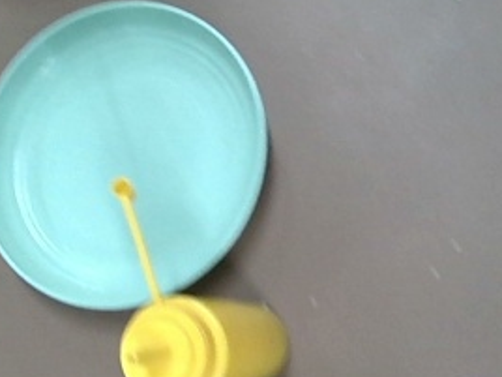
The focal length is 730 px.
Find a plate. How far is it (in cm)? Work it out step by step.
Location: (132, 89)
Opposite edges: (10, 265), (230, 45)
Span in the image = sqrt((230 - 10)^2 + (265 - 45)^2) = 311 px
Actual span: about 19.7 cm
Distance from the camera = focal length * actual span / span in the image = 730 * 19.7 / 311 = 46.2 cm
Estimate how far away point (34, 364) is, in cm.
47.1
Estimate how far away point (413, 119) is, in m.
0.437
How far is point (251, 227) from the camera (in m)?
0.450
